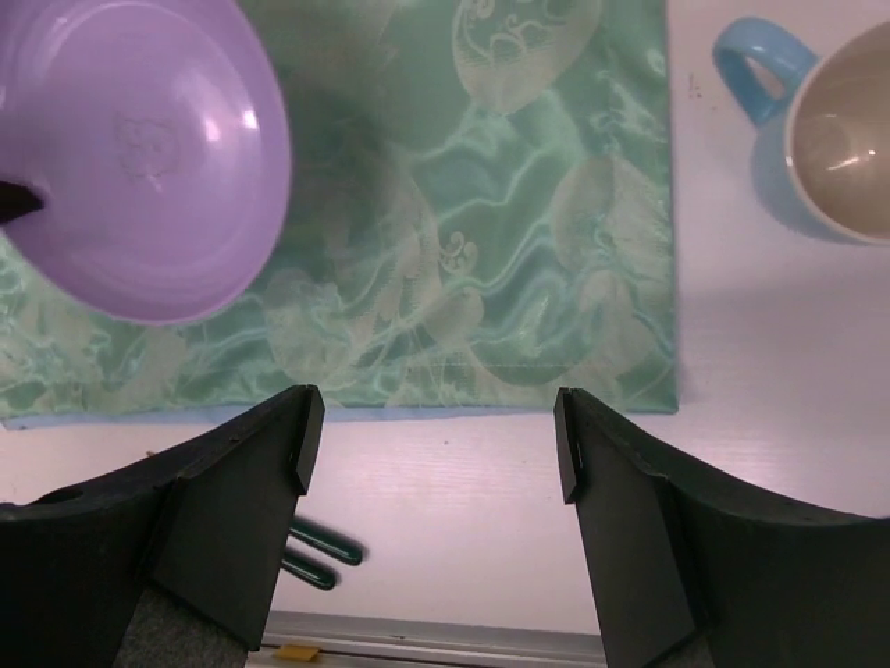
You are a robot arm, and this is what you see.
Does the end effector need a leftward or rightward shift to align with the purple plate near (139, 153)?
left
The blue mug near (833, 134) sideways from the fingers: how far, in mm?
right: 200 mm
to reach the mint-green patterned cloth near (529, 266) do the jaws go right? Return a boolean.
true
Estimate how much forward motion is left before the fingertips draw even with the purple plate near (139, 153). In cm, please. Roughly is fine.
about 19 cm
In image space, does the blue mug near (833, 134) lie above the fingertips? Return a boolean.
true
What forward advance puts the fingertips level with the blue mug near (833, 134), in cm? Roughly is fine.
about 18 cm
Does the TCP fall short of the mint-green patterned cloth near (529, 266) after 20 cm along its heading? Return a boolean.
false
